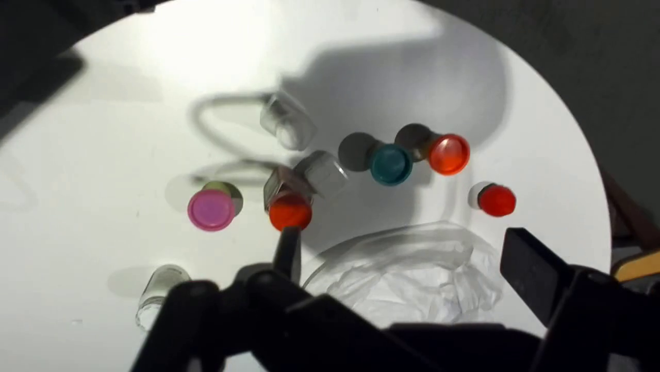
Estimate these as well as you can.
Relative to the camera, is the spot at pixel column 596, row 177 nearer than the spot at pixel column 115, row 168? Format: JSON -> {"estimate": false}
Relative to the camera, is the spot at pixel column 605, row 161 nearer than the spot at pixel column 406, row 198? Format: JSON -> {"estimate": false}
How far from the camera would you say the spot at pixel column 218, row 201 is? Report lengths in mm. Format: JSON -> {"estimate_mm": 414}
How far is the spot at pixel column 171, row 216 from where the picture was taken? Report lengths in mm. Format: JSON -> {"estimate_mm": 471}
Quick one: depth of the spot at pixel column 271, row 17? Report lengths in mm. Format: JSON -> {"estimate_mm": 418}
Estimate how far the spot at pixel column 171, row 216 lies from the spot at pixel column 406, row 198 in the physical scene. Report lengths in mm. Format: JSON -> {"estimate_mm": 306}
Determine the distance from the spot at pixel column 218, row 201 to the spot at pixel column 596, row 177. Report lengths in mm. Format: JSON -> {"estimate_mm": 532}
